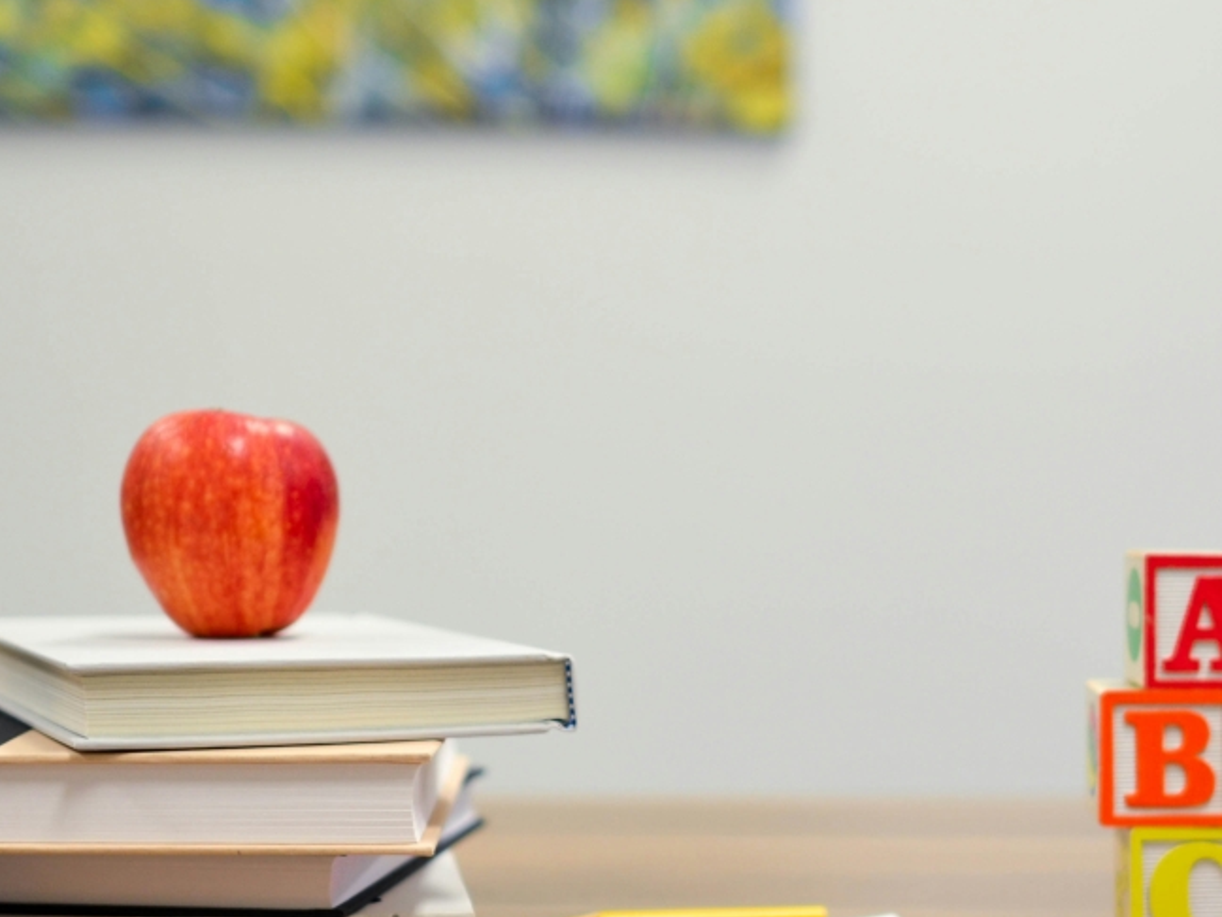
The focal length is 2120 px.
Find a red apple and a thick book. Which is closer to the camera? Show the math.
Red apple: at (231, 519), depth ≈ 76.4 cm
Thick book: at (261, 682), depth ≈ 65.4 cm
Compare the depths: 65.4 < 76.4
Closer to the camera: thick book
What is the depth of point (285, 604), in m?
0.786
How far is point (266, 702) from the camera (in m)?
0.655
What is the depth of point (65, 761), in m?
0.635
